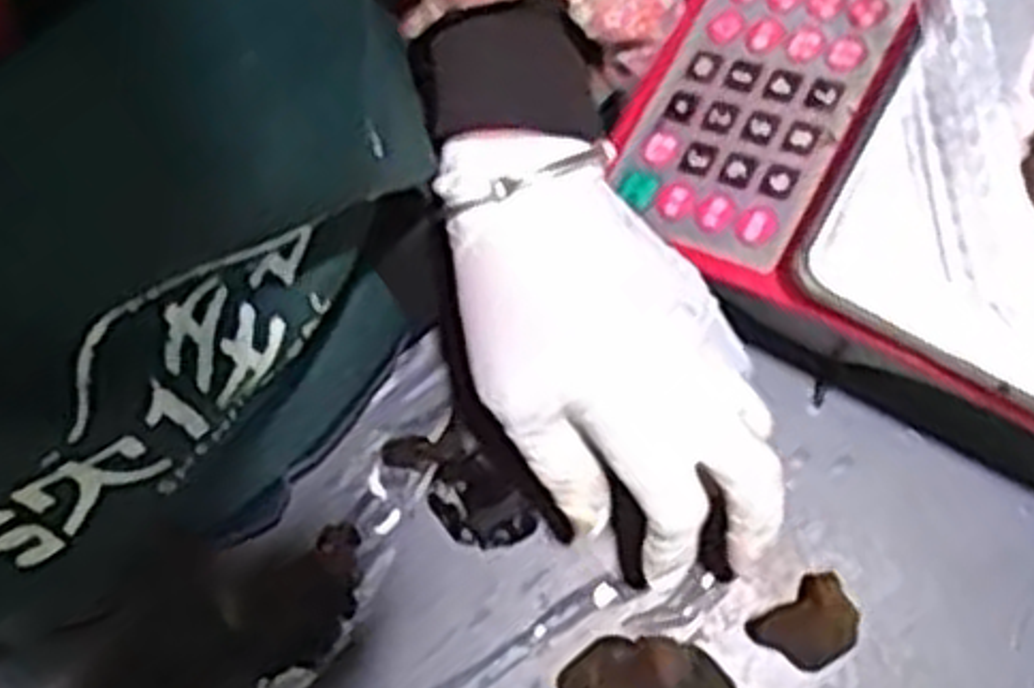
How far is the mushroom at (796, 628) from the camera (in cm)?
51.7
